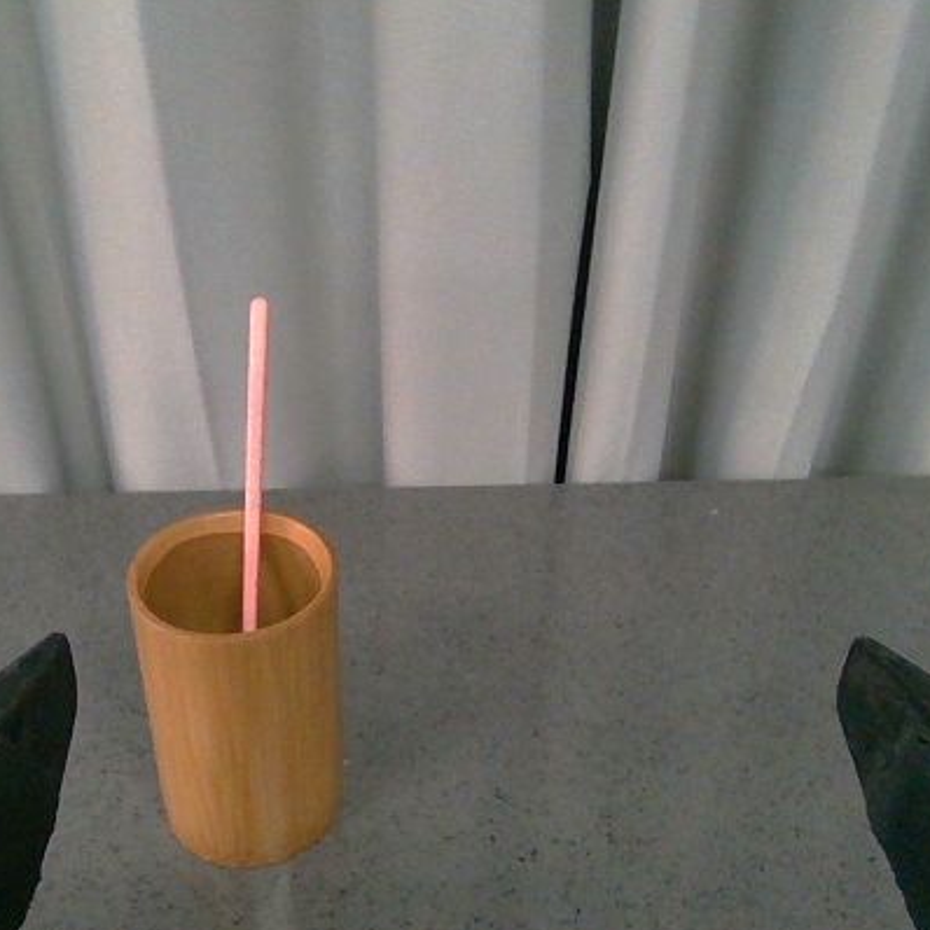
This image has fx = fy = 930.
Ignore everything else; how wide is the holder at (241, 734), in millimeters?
About 75 millimeters
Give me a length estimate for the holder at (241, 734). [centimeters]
About 14.8 centimeters
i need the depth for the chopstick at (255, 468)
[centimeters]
About 39.4 centimeters
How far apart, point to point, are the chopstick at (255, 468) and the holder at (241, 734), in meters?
About 0.109 meters
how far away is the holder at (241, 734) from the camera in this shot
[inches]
About 13.9 inches
